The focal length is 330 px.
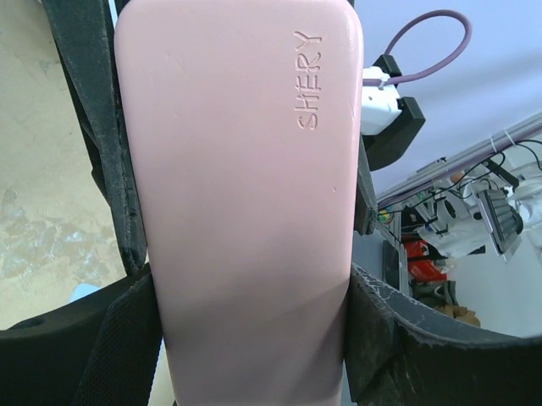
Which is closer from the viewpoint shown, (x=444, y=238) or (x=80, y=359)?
(x=80, y=359)

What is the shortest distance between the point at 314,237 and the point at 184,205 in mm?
40

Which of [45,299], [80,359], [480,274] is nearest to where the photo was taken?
[80,359]

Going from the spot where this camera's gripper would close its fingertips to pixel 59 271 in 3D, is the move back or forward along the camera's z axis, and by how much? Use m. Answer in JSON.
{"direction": "forward", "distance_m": 0.273}

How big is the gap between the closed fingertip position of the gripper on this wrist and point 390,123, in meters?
0.278

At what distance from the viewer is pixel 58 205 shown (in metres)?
0.454

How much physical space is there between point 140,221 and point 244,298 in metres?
0.041

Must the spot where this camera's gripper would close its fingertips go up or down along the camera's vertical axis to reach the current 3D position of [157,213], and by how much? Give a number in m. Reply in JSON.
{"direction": "up", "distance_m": 0.023}

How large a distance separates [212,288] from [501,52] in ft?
2.733

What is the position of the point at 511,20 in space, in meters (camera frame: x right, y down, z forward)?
(0.464, -0.364, 0.640)

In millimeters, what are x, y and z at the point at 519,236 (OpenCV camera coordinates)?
(703, 88, 937)

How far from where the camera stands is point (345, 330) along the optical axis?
0.115 meters

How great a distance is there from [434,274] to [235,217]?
307.5cm

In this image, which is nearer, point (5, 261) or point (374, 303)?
point (374, 303)

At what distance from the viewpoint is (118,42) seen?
0.267 feet

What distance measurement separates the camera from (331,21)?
0.084m

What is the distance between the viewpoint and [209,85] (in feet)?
0.285

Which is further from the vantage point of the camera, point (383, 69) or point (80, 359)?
point (383, 69)

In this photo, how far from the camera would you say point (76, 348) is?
70 mm

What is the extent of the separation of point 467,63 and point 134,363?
0.843 m

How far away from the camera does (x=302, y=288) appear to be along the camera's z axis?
10.6 centimetres

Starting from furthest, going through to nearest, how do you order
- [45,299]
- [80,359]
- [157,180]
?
[45,299] → [157,180] → [80,359]

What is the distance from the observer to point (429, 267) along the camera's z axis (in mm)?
2775

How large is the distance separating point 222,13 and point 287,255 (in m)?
0.068

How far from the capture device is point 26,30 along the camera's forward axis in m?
0.531

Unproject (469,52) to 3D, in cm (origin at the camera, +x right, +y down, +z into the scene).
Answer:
(41.4, -32.7, 69.4)

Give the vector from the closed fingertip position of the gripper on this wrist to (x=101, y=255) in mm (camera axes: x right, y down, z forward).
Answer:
(-240, 45, 318)
